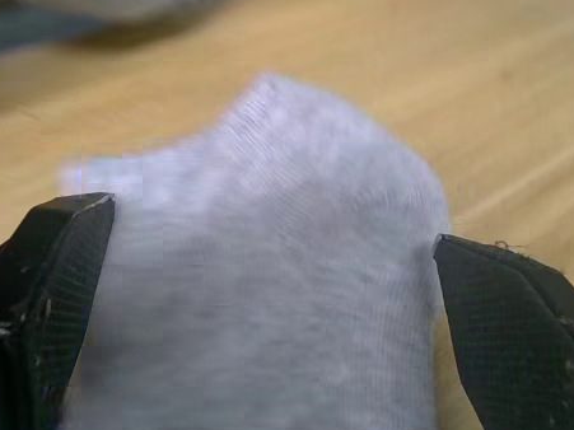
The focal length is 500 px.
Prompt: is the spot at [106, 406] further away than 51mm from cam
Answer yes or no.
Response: yes

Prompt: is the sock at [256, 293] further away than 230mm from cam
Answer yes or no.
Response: no

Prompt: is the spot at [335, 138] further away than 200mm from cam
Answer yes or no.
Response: no

